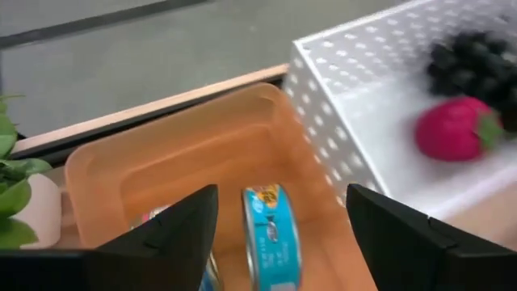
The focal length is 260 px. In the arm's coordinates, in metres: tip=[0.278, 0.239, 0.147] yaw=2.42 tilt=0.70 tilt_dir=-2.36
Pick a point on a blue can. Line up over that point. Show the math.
Blue can: at (270, 222)
Going straight down, the gripper lands at: (269, 213)
Error right in the image ≈ 0.000 m
Error up in the image ≈ -0.006 m
Image right, in the arm's axes = (cos(yaw), sin(yaw)) = (cos(2.42), sin(2.42)) = (-0.751, 0.661)
Image up, in the arm's axes = (-sin(yaw), cos(yaw)) = (-0.661, -0.751)
Move = error right × image right + error up × image up = 0.000 × (-0.751, 0.661) + (-0.006) × (-0.661, -0.751) = (0.004, 0.005) m
Goal = tip + move = (0.278, 0.239) + (0.004, 0.005) = (0.282, 0.244) m
Distance to move = √(0.004² + 0.005²) = 0.006 m
Lined up before moving (within 0.02 m)? 0.006 < 0.02, so yes
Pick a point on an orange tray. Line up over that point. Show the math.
Orange tray: at (230, 144)
Going straight down, the gripper lands at: (269, 213)
Error right in the image ≈ -0.034 m
Error up in the image ≈ 0.082 m
Image right, in the arm's axes = (cos(yaw), sin(yaw)) = (cos(2.42), sin(2.42)) = (-0.751, 0.661)
Image up, in the arm's axes = (-sin(yaw), cos(yaw)) = (-0.661, -0.751)
Move = error right × image right + error up × image up = -0.034 × (-0.751, 0.661) + 0.082 × (-0.661, -0.751) = (-0.029, -0.084) m
Goal = tip + move = (0.278, 0.239) + (-0.029, -0.084) = (0.249, 0.155) m
Distance to move = √((-0.029)² + (-0.084)²) = 0.089 m
Lined up before moving (within 0.02 m)? 0.089 ≥ 0.02, so no
